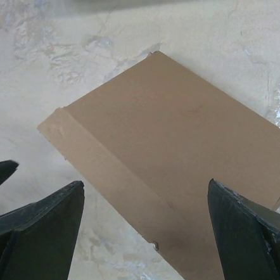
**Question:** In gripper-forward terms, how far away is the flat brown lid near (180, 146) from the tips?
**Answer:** Along the tool axis, the flat brown lid near (180, 146) sits beyond the tool tip by 0.063 m.

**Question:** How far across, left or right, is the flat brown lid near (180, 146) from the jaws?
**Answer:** Laterally, the flat brown lid near (180, 146) lies away from the gripper tips by 0.030 m to the right.

